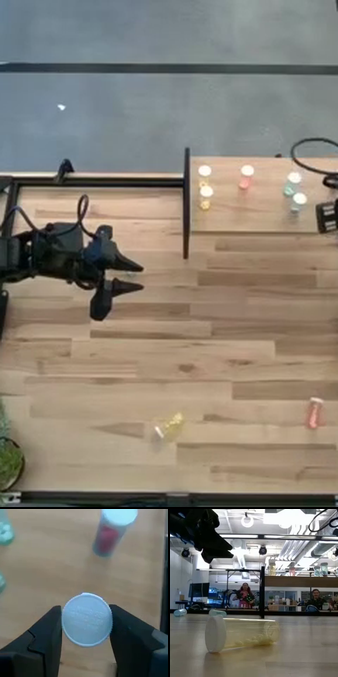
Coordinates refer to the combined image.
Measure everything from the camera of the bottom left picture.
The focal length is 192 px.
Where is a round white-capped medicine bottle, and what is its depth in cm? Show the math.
Pixel: (87, 619)
Edges: (87, 592), (87, 647)
Size in the image = 647 - 592 = 55 px
Physical size: about 2.7 cm
Distance = focal length * physical size / size in the image = 192 * 2.7 / 55 = 9.4 cm
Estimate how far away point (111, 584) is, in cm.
19.0
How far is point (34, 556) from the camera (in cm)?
19.7
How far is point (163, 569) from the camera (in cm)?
19.6
